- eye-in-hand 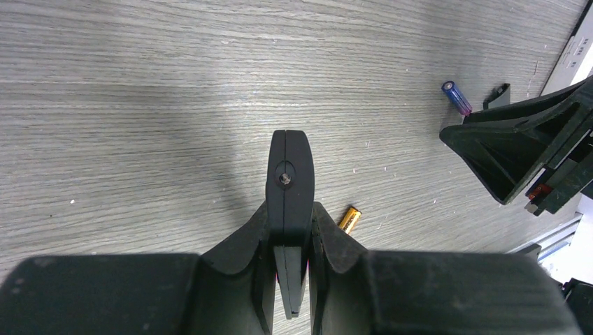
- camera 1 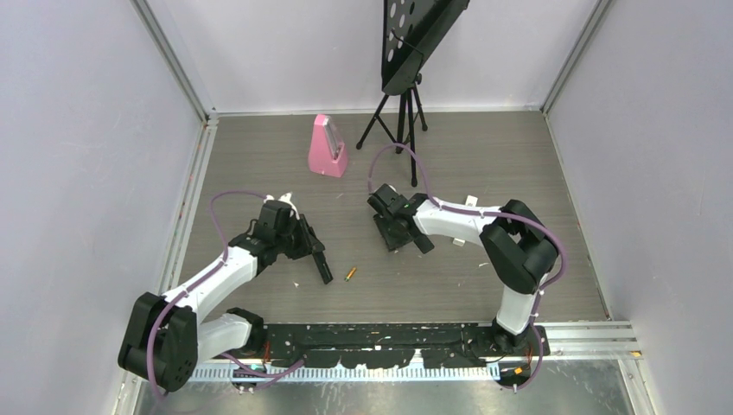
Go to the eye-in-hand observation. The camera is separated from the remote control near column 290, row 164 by 8.7 cm.
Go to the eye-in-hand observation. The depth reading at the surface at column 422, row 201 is 29.5 cm.
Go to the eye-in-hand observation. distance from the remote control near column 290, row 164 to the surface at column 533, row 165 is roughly 19.1 cm
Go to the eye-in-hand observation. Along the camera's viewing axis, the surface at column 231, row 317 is 5.4 cm out.
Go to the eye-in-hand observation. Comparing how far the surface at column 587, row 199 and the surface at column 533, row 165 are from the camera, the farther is the surface at column 587, row 199.
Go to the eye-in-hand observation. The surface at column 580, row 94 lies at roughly 16.0 cm from the camera.
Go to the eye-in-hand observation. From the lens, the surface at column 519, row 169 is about 21.8 cm away.
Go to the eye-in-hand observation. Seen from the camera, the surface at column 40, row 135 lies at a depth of 12.5 cm.
